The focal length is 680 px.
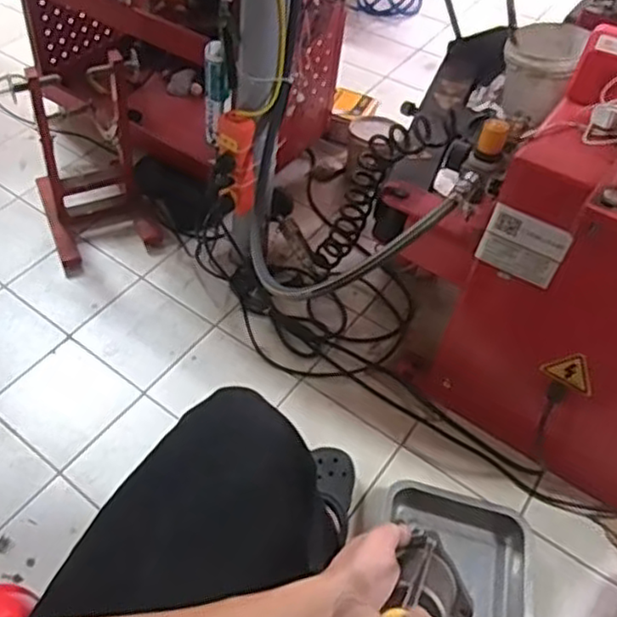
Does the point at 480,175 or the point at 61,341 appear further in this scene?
the point at 61,341

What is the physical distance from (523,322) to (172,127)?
1.145 metres

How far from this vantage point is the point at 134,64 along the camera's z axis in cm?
127.1

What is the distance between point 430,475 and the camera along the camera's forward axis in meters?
1.194

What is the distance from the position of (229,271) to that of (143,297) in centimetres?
20.1

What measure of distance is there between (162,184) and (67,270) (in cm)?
35.1

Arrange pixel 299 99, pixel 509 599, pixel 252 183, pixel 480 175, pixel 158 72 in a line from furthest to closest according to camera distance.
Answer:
pixel 158 72 → pixel 299 99 → pixel 252 183 → pixel 509 599 → pixel 480 175

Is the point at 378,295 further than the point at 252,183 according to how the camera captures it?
Yes

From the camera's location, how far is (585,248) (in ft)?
3.533

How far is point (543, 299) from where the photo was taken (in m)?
1.133

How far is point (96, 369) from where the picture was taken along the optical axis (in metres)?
1.247

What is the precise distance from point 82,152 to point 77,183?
268mm

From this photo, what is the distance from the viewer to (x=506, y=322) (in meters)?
1.182

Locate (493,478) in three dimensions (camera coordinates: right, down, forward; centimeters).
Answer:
(29.6, 27.7, 120.4)

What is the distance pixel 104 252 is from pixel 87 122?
37.5 centimetres

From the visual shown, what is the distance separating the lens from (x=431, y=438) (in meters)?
1.241

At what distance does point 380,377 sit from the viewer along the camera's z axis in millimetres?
1302

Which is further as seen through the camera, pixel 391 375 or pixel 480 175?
pixel 391 375

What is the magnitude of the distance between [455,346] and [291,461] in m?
0.677

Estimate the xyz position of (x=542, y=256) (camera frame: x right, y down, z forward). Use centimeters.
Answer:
(30.3, -7.3, 95.3)

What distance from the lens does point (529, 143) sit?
3.001ft

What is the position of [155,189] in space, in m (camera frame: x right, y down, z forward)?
(-0.375, -0.293, 1.610)

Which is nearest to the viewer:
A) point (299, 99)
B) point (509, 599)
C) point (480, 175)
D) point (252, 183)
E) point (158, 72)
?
point (480, 175)
